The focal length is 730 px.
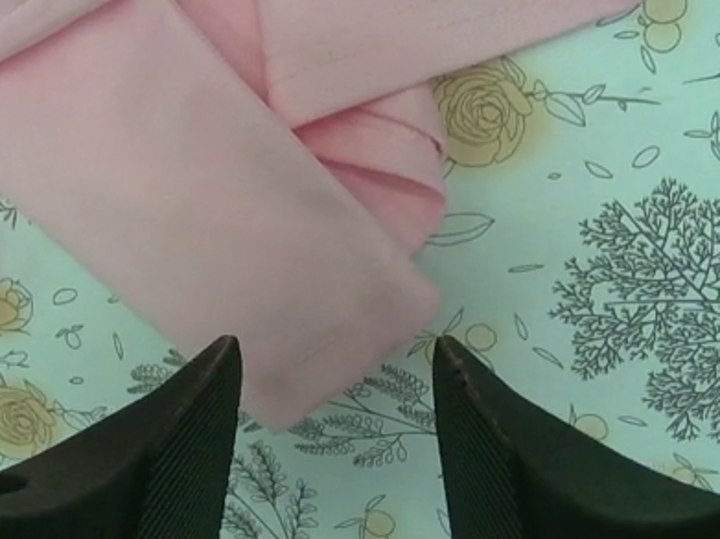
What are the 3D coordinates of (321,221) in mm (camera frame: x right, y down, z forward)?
(-10, -12, 180)

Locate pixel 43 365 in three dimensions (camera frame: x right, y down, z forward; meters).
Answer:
(-0.098, 0.030, 0.222)

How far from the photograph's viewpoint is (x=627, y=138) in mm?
186

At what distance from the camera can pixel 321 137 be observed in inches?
7.26

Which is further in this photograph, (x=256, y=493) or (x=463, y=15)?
(x=256, y=493)

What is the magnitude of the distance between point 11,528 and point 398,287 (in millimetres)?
130

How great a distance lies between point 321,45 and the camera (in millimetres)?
184

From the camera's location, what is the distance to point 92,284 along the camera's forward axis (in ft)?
0.70

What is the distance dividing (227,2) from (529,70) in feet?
0.26

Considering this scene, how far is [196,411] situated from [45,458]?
0.98 inches

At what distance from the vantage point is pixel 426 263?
0.657 feet

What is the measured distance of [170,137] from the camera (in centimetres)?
19.2

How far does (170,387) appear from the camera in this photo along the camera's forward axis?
0.11m

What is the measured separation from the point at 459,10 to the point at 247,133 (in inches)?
2.42

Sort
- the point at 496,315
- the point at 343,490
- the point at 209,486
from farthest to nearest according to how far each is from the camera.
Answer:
1. the point at 343,490
2. the point at 496,315
3. the point at 209,486

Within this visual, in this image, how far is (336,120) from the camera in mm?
184

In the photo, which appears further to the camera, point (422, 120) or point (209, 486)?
point (422, 120)

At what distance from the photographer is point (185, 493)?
99 millimetres

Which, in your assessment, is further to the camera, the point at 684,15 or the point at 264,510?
the point at 264,510

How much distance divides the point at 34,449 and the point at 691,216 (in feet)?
0.69

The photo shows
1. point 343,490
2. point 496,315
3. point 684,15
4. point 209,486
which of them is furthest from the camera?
point 343,490

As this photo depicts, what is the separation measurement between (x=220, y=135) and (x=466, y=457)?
4.37 inches

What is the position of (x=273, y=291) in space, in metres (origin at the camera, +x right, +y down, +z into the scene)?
(-0.023, 0.006, 0.190)
